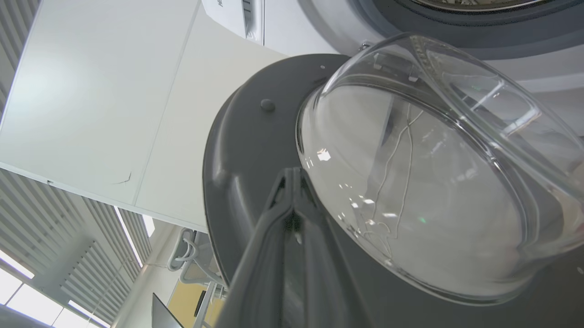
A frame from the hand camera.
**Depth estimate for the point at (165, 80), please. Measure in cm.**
89.4 centimeters.

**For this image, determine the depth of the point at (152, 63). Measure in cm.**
89.5 centimeters.

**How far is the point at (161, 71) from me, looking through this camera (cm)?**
89.7 centimeters.

